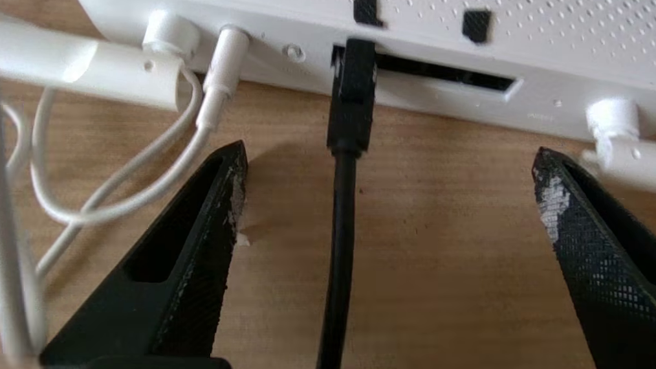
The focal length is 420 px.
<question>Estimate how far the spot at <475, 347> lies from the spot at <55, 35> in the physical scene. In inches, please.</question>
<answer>Close to 5.4 inches.</answer>
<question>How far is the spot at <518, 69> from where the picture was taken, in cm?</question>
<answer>Approximately 10.8 centimeters.</answer>
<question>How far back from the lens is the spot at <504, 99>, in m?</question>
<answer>Somewhere near 0.120 meters.</answer>
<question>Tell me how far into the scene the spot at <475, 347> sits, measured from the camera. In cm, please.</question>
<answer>The depth is 11.4 centimeters.</answer>
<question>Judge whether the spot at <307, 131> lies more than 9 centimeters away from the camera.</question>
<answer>Yep.</answer>
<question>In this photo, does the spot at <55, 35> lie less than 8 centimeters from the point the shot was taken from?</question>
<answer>Nope.</answer>
